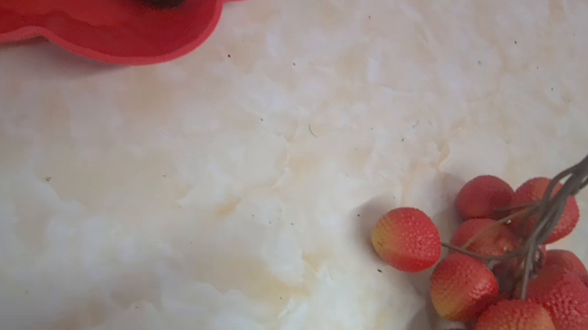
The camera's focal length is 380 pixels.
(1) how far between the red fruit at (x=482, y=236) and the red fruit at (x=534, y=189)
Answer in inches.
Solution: 1.6 inches
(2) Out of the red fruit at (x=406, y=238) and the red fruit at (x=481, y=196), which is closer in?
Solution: the red fruit at (x=406, y=238)
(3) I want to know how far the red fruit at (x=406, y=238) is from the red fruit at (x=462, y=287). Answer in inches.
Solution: 1.5 inches
